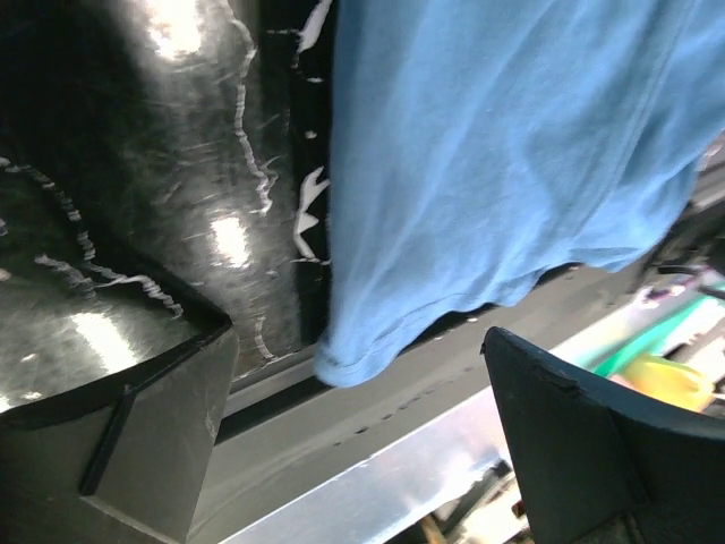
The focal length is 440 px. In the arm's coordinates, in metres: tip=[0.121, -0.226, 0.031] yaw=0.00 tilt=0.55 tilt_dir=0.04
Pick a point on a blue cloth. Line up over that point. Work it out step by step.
Blue cloth: at (517, 138)
Spot straight below the gripper: (348, 319)
Gap right in the image ≈ 0.064 m
Gap up in the image ≈ 0.049 m
Image right, in the arm's axes = (cos(yaw), sin(yaw)) = (cos(0.00), sin(0.00)) = (1.000, 0.000)
Image up, in the arm's axes = (-sin(yaw), cos(yaw)) = (0.000, 1.000)
Move = gap right * image right + gap up * image up = 0.064 * (1.000, 0.000) + 0.049 * (0.000, 1.000) = (0.064, 0.049) m
Goal = tip + move = (0.121, -0.226) + (0.064, 0.049) = (0.185, -0.177) m
Distance to move = sqrt(0.064^2 + 0.049^2) = 0.081 m
Lined up to begin with (within 0.02 m)? 0.081 >= 0.02, so no
